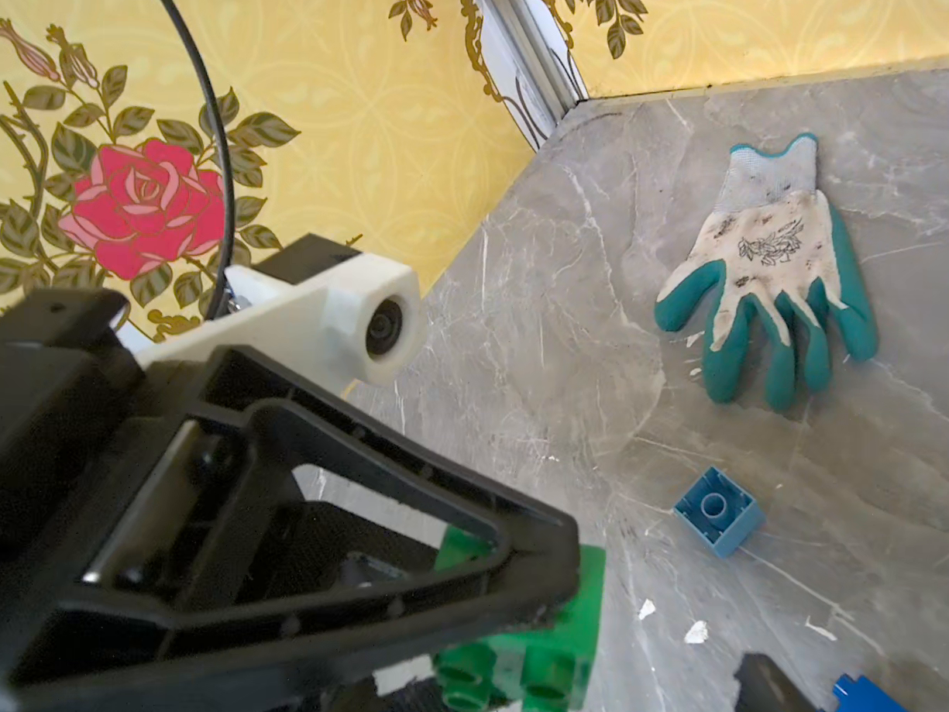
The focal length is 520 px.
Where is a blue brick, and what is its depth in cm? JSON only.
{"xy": [720, 509], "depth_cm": 28.2}
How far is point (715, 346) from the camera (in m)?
0.325
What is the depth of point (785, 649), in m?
0.245
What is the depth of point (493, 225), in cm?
61.0
